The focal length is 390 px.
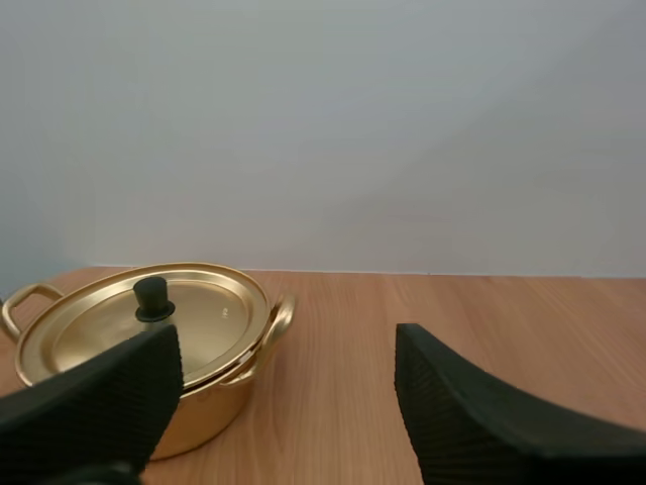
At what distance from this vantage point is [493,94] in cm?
42.1

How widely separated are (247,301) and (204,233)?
0.21m

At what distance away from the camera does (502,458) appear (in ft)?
0.19

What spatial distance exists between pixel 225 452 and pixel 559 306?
380mm

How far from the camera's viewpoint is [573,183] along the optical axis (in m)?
0.46

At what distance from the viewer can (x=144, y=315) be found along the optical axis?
288 mm

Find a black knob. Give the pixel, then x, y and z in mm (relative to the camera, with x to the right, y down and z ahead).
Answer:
[152,299], at (-128, 42, 282)

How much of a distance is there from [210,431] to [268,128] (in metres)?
0.31

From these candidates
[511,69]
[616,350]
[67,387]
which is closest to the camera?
[67,387]

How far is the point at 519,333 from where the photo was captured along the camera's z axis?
0.39 metres

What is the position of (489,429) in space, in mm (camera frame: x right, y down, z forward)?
(25, 30, 62)

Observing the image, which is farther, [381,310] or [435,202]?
[435,202]

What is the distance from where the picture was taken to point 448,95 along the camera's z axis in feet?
1.38

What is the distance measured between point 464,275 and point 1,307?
0.47m

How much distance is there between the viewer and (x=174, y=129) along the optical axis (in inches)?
17.23

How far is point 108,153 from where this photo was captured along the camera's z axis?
17.71 inches

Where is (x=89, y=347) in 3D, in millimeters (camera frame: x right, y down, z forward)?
(-163, 71, 263)

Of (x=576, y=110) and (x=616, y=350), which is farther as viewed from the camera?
(x=576, y=110)
